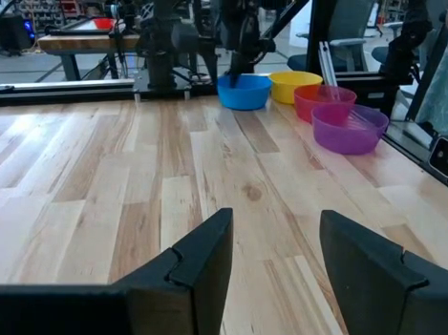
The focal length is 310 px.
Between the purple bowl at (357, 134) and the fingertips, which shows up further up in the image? the purple bowl at (357, 134)
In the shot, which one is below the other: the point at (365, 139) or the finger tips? the finger tips
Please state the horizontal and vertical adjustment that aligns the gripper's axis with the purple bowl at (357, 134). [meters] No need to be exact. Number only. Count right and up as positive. +0.14, -0.04
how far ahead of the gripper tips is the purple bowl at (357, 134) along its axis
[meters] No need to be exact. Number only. 0.35
